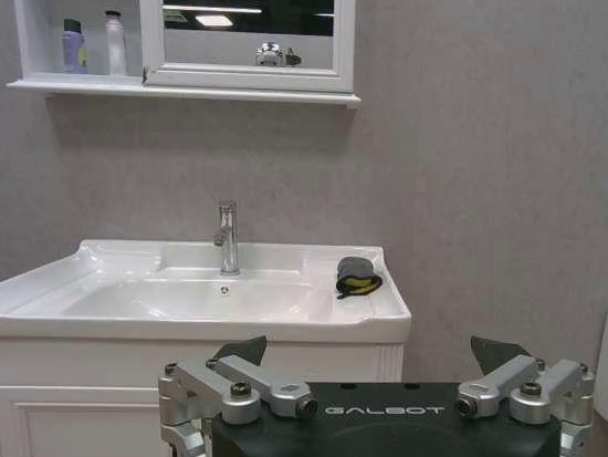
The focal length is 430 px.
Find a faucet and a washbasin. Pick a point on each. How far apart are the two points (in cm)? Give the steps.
Faucet: at (224, 239), depth: about 98.2 cm
Washbasin: at (118, 289), depth: about 100.5 cm
Difference in the image plane: about 28.1 cm
Depth difference = 100.5 - 98.2 = 2.3 cm
Straight-line distance = sqrt(difference in the image plane^2 + depth difference^2) = sqrt(28.1^2 + 2.3^2) = 28.2 cm
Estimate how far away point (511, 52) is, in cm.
108.4
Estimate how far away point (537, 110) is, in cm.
111.5
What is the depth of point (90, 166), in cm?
109.8
